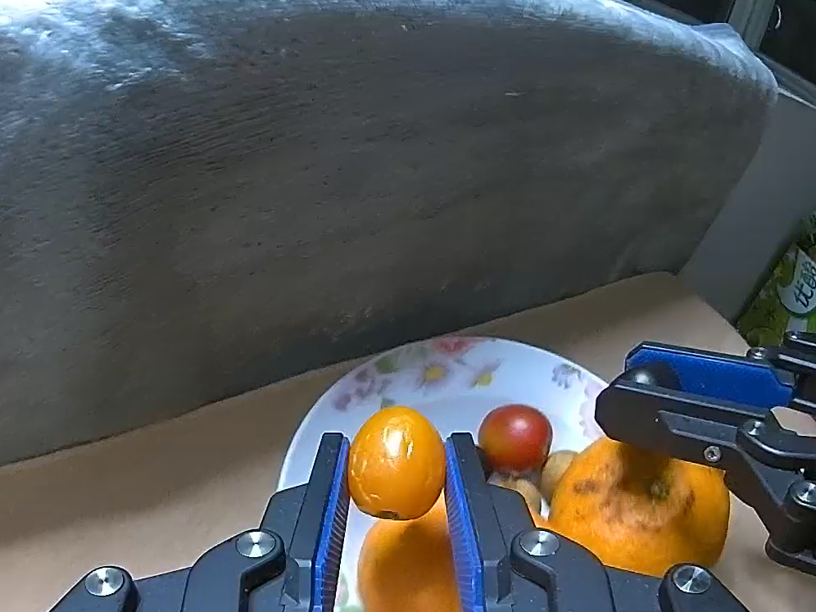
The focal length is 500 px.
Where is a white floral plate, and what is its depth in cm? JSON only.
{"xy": [449, 381], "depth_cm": 23.1}
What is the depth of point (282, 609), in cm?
6.8
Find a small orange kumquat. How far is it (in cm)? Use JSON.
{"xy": [396, 463], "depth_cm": 10.9}
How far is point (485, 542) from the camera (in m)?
0.081
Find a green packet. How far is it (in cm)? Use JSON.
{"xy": [809, 274], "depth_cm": 51.7}
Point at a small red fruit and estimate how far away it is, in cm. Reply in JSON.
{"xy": [516, 436], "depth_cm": 20.6}
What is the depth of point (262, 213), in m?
0.154
